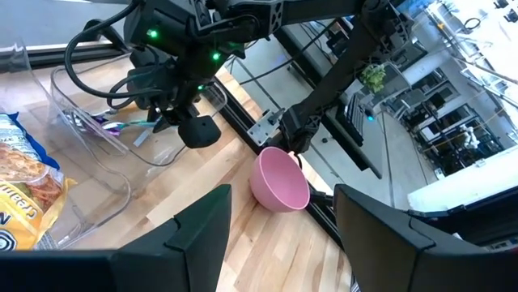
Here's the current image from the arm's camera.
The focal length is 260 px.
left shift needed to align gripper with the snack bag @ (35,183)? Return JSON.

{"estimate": true}

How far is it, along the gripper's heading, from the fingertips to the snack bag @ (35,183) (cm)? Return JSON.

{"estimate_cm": 11.9}

